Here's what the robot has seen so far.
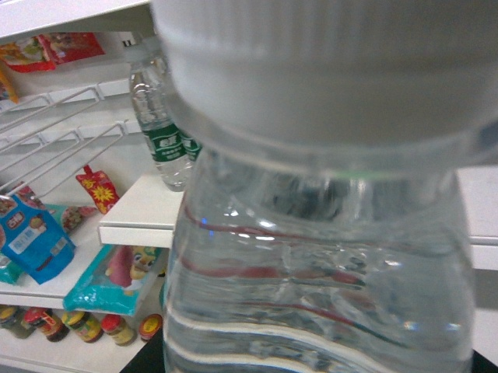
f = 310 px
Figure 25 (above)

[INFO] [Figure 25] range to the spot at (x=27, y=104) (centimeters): 78.3
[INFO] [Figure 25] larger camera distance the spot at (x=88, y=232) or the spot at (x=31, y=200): spot at (x=88, y=232)
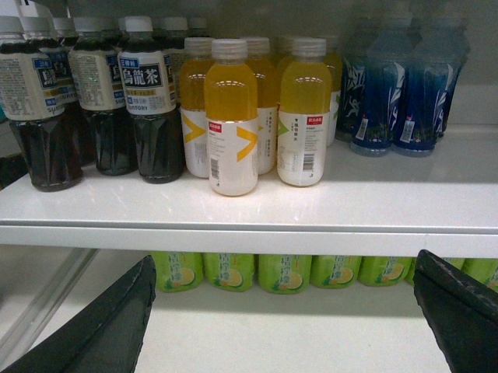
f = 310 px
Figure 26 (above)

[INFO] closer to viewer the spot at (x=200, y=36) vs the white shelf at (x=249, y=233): white shelf at (x=249, y=233)
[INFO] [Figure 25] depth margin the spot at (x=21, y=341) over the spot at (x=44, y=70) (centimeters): 29.6
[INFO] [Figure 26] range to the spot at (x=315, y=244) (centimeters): 35.4
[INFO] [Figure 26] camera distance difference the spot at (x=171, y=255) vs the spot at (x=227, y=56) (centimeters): 21.3
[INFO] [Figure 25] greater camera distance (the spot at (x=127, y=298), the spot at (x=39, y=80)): spot at (x=39, y=80)
